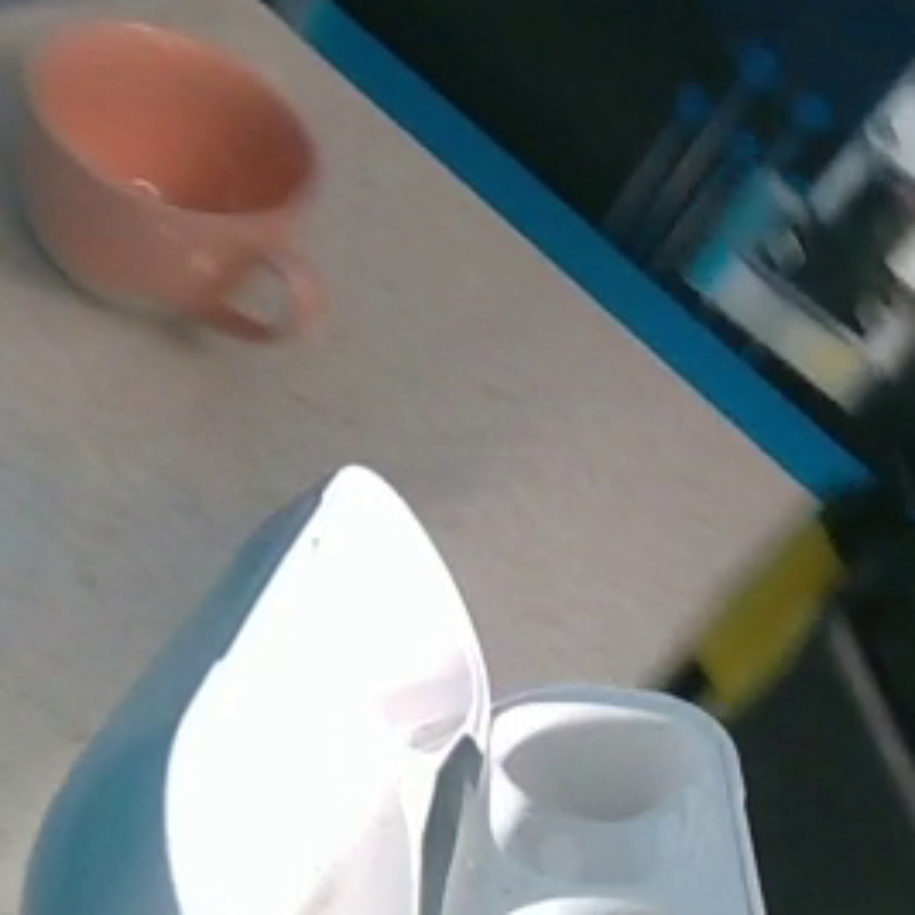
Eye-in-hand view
The pink cup — depth? Give it in millimeters. Just the number. 571
The pink cup less wide than 86mm? No
